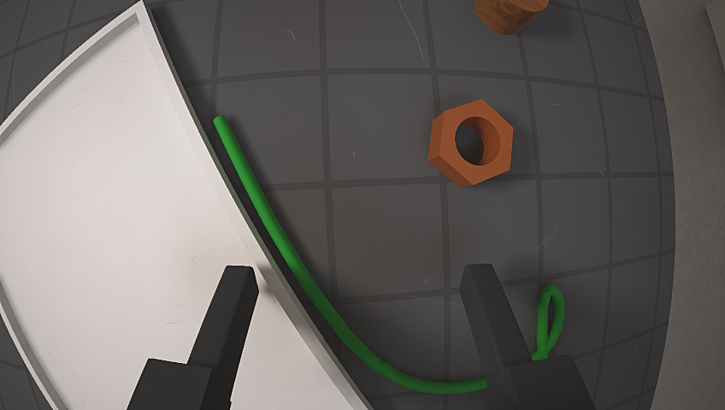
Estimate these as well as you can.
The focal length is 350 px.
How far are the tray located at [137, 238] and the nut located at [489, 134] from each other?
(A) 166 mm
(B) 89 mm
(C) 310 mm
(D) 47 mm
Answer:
(A) 166 mm
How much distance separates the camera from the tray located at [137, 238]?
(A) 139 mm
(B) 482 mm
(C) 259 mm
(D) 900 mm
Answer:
(A) 139 mm
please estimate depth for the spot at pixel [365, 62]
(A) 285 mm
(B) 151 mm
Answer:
(B) 151 mm
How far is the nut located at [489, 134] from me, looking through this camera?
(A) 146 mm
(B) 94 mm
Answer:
(A) 146 mm
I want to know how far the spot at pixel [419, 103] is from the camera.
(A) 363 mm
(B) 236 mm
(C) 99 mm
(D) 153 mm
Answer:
(D) 153 mm
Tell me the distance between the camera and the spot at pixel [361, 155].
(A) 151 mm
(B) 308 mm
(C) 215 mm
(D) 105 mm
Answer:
(A) 151 mm
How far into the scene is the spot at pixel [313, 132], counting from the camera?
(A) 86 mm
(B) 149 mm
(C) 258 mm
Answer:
(B) 149 mm
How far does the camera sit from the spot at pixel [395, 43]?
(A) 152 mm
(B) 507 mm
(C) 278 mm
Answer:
(A) 152 mm
